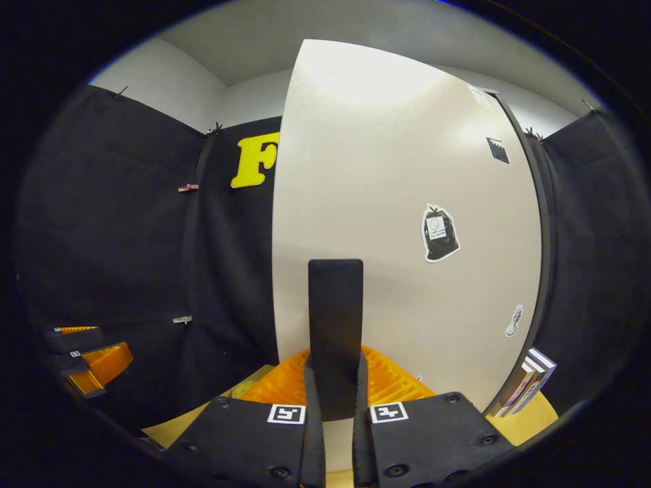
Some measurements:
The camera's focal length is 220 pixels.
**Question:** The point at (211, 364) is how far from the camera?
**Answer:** 30.6 inches

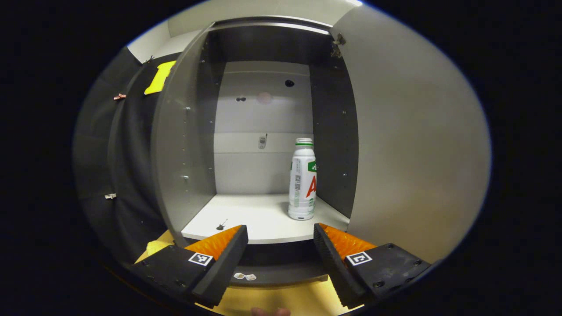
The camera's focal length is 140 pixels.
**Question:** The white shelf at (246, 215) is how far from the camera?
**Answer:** 12.1 inches

